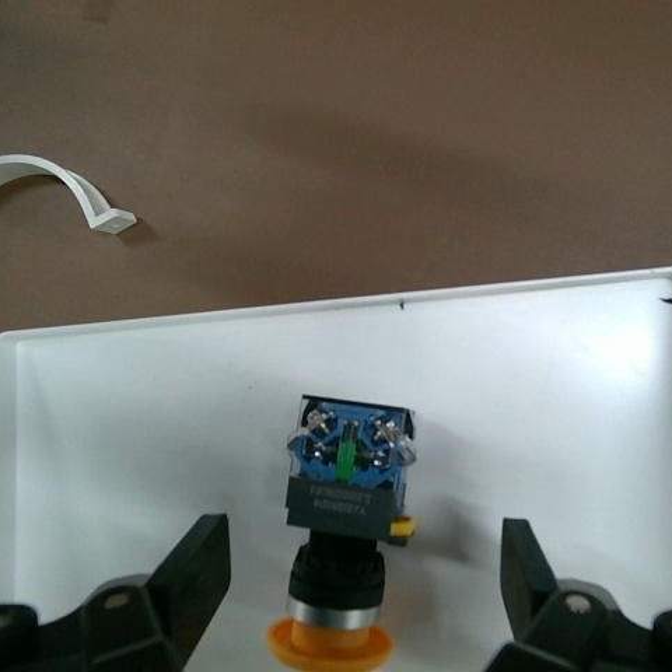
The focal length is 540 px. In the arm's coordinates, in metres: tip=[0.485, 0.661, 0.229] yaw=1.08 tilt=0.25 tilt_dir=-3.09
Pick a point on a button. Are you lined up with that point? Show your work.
Button: pixel (346, 511)
Going straight down, the gripper lands at: (369, 535)
Error right in the image ≈ -0.006 m
Error up in the image ≈ 0.008 m
Image right, in the arm's axes = (cos(yaw), sin(yaw)) = (cos(1.08), sin(1.08)) = (0.471, 0.882)
Image up, in the arm's axes = (-sin(yaw), cos(yaw)) = (-0.882, 0.471)
Move = error right * image right + error up * image up = -0.006 * (0.471, 0.882) + 0.008 * (-0.882, 0.471) = (-0.010, -0.002) m
Target = tip + move = (0.485, 0.661) + (-0.010, -0.002) = (0.475, 0.659) m
Distance to move = sqrt((-0.010)^2 + (-0.002)^2) = 0.010 m
Lined up (within 0.02 m)? 0.010 < 0.02, so yes
